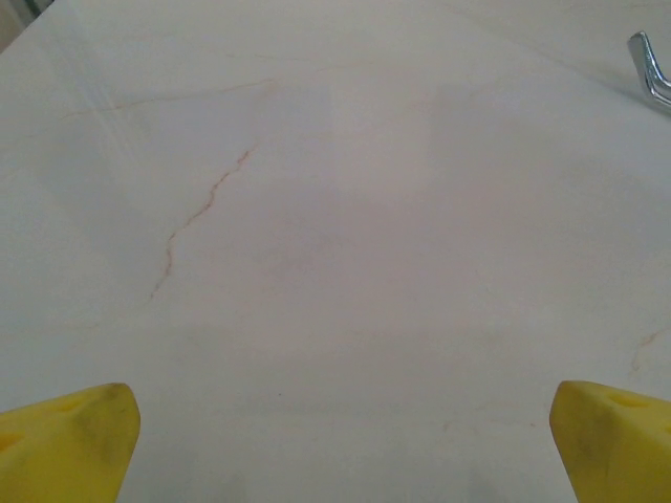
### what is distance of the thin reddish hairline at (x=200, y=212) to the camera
19.8 cm.

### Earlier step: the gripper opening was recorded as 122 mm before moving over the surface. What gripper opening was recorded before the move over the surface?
The recorded gripper opening was 122 mm.

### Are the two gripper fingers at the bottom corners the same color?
Yes, both are yellow.

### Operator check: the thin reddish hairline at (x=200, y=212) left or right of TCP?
Left.

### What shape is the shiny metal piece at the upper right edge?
The visible part is a slim bar with a bend in it.

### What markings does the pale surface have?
It has thin, irregular reddish-brown veins, like those in marble.

